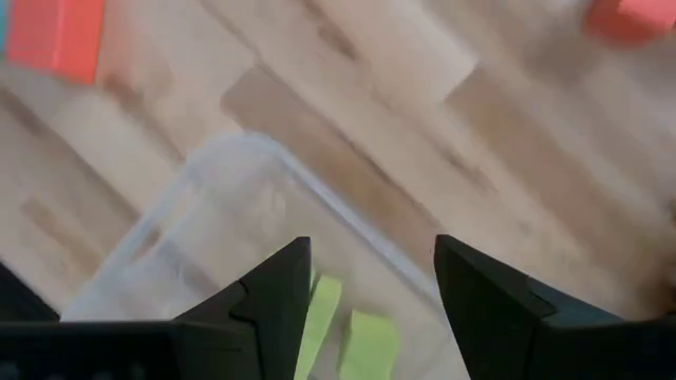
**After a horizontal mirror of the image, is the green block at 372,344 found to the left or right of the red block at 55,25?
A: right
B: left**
B

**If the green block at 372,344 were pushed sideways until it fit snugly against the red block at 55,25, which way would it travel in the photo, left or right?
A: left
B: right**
A

